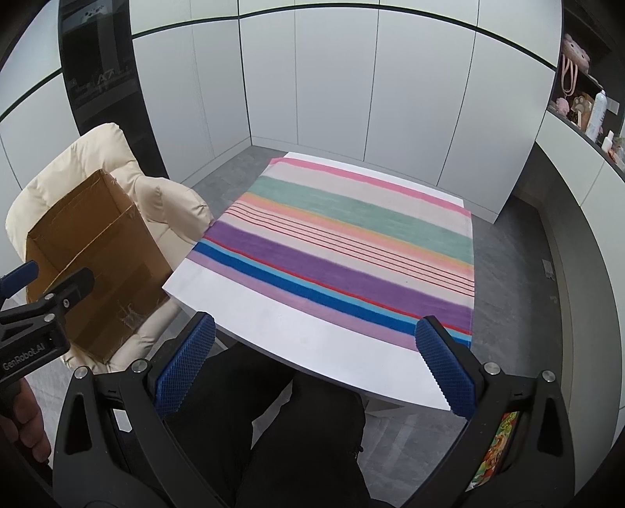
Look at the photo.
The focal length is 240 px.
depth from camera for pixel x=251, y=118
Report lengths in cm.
approx. 155.9 cm
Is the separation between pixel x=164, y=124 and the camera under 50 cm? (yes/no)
no
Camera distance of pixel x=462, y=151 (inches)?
approx. 40.7 in
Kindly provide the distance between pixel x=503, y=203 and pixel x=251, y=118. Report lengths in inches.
approx. 70.1 in
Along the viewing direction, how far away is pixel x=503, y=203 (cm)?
approx. 107.0 cm
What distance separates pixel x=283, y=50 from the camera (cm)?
approx. 107.2 cm
